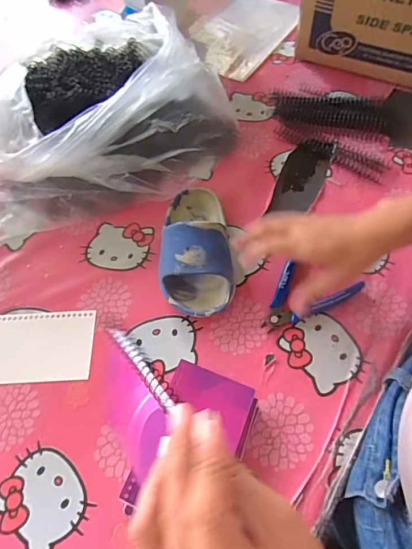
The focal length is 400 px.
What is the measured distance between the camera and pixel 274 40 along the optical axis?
728 millimetres

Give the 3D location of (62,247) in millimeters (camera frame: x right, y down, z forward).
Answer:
(-185, -35, 510)

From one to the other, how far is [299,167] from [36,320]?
398 millimetres

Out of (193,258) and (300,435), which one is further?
(193,258)

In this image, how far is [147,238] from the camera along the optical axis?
0.51 meters

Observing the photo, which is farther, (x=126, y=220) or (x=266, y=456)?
(x=126, y=220)

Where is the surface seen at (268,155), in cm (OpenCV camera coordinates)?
(9.0, -17.3, 57.3)

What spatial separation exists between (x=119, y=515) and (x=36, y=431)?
0.12 m

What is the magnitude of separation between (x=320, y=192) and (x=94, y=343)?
342mm

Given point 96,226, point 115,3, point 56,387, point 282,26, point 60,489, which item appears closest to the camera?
point 60,489

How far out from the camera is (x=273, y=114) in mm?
609

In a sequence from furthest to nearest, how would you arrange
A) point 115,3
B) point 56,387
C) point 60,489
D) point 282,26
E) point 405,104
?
point 115,3 > point 282,26 > point 405,104 > point 56,387 > point 60,489

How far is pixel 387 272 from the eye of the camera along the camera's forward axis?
0.47 meters

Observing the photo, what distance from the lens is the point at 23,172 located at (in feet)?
1.54

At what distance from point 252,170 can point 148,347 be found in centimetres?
28.5

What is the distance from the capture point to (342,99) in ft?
1.97

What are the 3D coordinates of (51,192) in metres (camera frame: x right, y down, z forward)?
(-0.203, -0.108, 0.514)

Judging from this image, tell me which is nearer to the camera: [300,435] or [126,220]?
[300,435]

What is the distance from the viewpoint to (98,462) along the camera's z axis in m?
0.39

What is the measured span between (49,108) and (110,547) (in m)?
0.49

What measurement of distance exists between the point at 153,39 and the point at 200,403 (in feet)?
1.79

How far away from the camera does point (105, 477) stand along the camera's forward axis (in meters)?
0.38

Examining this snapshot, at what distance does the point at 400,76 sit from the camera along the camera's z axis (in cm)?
61.3
